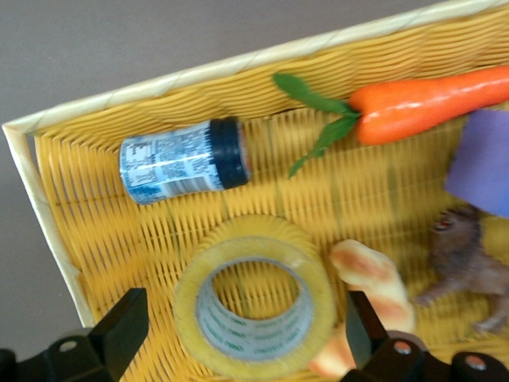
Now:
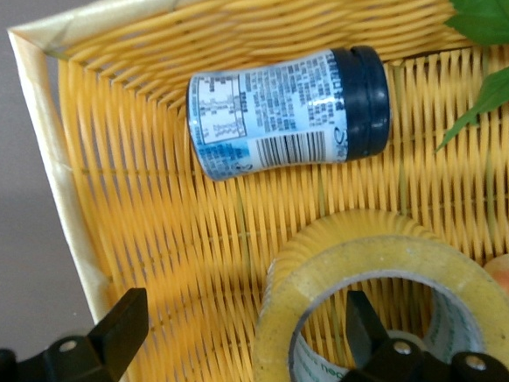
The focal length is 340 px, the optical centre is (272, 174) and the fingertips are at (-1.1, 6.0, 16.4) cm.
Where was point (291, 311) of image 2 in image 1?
[193, 284]
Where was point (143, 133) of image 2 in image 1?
[97, 173]
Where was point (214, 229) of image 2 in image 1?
[154, 231]
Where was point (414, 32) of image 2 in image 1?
[269, 103]
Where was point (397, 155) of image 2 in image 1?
[272, 177]
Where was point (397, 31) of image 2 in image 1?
[257, 103]
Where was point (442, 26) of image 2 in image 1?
[287, 98]
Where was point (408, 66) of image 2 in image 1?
[274, 118]
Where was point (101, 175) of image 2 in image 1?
[69, 205]
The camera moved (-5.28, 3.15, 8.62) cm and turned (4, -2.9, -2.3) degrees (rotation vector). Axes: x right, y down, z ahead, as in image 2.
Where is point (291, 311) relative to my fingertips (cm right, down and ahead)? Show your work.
Match in image 1: (193, 284)
Lens distortion: small
Without the rotation = (193, 284) rotated by (-4, 2.9, 2.3) degrees = (204, 307)
Shift in x = 204 - 291 = -87 px
Pixels from centre = 204 - 272 = -68 px
Depth = (focal length * move right - pixels from centre * move ahead) / shift = (340 * (-5.28) - (-68) * 8.62) / (-87) = (-1795.2 - (-586.16)) / (-87) = -1209.04 / (-87) = 13.9 cm
Right of the camera = (x - centre x) * depth / focal length = (291 - 272) * 13.9 / 340 = 0.8 cm
Down from the camera = (y - centre y) * depth / focal length = (311 - 174) * 13.9 / 340 = 5.6 cm
Offset = (right, down, depth) - fingertips = (0.8, 5.6, 13.9) - (-1.1, 6.0, 16.4) = (1.9, -0.4, -2.5) cm
Between the fingers? yes
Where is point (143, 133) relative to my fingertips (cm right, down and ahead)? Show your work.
Match in image 1: (97, 173)
Lens distortion: small
Without the rotation = (97, 173) rotated by (-4, 2.9, 2.3) degrees = (118, 190)
Shift in y = 190 - 133 = 57 px
Pixels from centre = 190 - 174 = 16 px
Depth = (focal length * move down - pixels from centre * move ahead) / shift = (340 * 3.15 - 16 * 8.62) / 57 = (1071 - 137.92) / 57 = 933.08 / 57 = 16.4 cm
Right of the camera = (x - centre x) * depth / focal length = (143 - 272) * 16.4 / 340 = -6.2 cm
Down from the camera = (y - centre y) * depth / focal length = (133 - 174) * 16.4 / 340 = -2.0 cm
Offset = (right, down, depth) - fingertips = (-6.2, -2.0, 16.4) - (-1.1, 6.0, 16.4) = (-5.1, -8.0, 0.0) cm
Between the fingers? no
